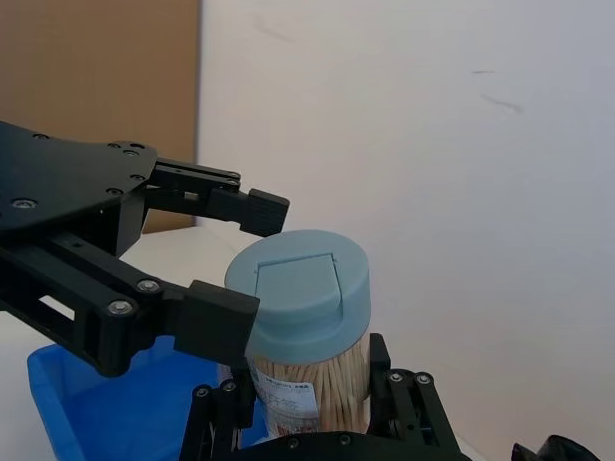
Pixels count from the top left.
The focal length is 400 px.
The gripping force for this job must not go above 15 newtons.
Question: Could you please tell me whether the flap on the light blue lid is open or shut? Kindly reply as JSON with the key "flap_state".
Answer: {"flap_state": "shut"}

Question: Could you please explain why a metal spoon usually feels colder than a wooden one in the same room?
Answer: Metal conducts heat away from your hand faster than wood does.

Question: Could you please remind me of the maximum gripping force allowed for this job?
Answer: 15 newtons

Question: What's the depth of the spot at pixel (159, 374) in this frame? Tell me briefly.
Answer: The distance between the lens and the spot at pixel (159, 374) is 0.463 m.

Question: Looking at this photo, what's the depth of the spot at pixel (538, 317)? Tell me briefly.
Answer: The distance between the lens and the spot at pixel (538, 317) is 0.362 m.

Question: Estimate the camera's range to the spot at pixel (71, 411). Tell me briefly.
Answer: The spot at pixel (71, 411) appears at a camera distance of 0.402 m.

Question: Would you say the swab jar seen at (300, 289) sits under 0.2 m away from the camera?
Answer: Yes.

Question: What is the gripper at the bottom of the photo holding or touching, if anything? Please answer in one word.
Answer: Container

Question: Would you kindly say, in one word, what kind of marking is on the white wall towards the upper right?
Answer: Scuffs

